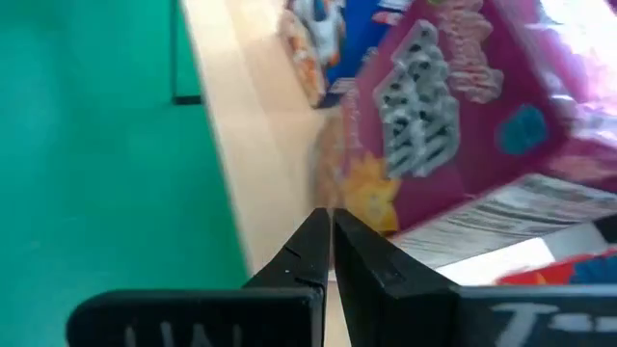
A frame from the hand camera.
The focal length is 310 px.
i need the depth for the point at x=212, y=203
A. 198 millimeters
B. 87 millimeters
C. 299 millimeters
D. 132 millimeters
C
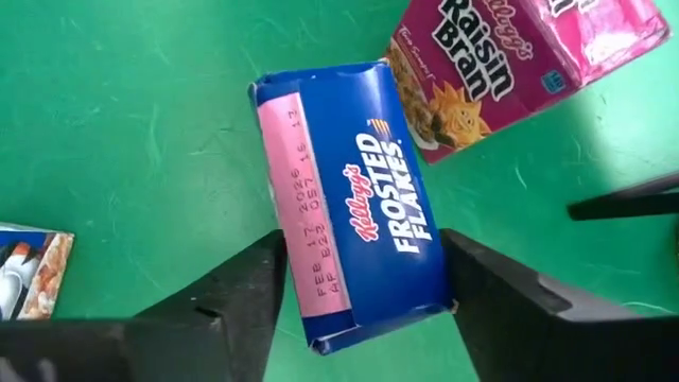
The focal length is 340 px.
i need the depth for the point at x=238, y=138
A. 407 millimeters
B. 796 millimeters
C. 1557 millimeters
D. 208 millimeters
D
